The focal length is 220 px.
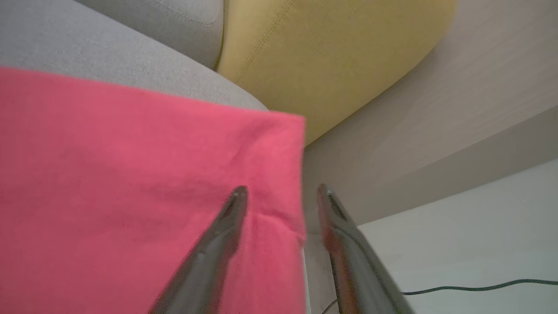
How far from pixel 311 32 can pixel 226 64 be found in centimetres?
19.2

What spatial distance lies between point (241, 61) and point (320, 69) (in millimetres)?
153

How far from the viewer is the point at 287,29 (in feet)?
1.143

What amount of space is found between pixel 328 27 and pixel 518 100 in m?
0.303

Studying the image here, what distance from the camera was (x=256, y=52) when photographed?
39.1 centimetres

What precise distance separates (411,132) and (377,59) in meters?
0.154

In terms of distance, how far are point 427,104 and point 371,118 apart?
0.110 meters

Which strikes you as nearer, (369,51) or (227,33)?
(369,51)

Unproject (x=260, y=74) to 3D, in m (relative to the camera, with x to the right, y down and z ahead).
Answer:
(-0.036, -0.191, 0.411)

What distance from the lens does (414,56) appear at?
1.298 feet

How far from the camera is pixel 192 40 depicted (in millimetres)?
415

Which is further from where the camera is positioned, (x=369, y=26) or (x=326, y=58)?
(x=326, y=58)

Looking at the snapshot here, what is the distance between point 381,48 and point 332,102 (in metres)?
0.134

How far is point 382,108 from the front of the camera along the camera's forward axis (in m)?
0.469

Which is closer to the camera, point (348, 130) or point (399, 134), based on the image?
point (399, 134)

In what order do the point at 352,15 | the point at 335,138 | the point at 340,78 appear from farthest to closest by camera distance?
1. the point at 335,138
2. the point at 340,78
3. the point at 352,15

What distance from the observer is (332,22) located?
33.1 cm

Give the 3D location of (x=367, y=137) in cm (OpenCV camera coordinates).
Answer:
(20.2, -8.5, 49.0)

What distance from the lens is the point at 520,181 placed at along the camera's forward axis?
0.355 metres

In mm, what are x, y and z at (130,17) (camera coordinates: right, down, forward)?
(-249, -262, 343)

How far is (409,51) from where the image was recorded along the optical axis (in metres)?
0.384

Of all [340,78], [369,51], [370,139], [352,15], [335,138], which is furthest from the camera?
[335,138]

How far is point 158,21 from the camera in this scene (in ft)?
1.202
